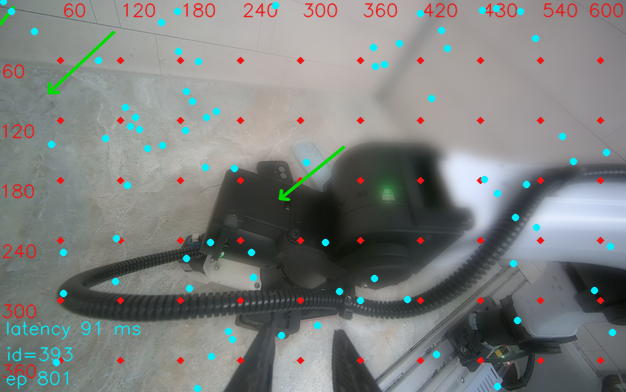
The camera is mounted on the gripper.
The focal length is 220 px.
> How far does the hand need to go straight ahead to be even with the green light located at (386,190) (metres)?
0.053
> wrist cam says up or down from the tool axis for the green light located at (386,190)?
up
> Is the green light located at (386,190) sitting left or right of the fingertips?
right
